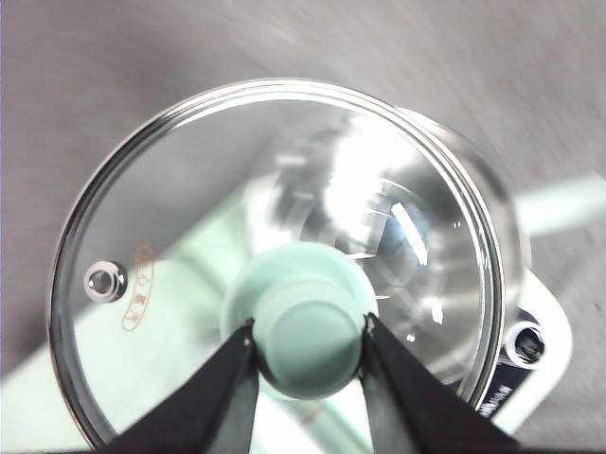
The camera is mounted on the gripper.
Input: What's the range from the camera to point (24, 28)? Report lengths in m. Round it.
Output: That's 0.38 metres.
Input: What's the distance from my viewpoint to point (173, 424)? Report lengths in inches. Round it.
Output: Depth: 3 inches.
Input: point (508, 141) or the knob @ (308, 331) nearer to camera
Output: The knob @ (308, 331) is closer.
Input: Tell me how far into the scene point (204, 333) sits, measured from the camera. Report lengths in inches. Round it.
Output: Depth: 11 inches.
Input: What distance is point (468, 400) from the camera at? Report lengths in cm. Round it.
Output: I'd say 17 centimetres.
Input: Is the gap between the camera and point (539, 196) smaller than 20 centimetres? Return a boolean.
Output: False
